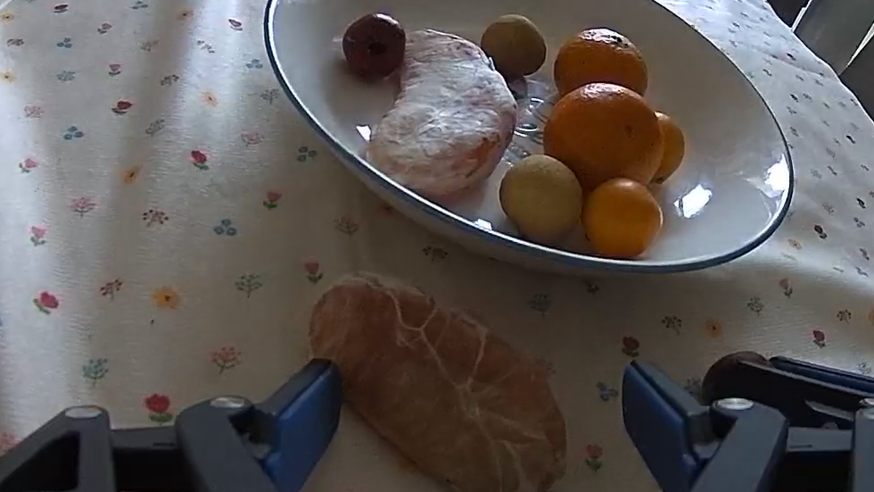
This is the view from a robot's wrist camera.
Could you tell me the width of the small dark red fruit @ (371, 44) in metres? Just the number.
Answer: 0.024
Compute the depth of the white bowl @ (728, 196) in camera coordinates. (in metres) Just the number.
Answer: 0.241
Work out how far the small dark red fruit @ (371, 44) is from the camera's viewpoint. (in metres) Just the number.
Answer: 0.241
